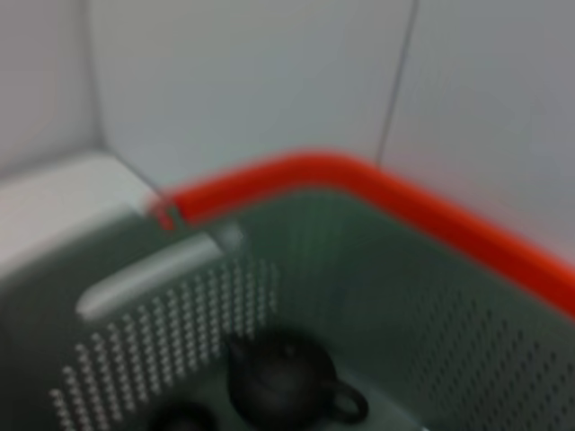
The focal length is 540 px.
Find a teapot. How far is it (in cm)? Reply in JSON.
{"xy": [283, 378], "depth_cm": 37.6}
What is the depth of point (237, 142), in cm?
48.4
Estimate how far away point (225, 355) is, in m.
0.414
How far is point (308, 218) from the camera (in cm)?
37.4
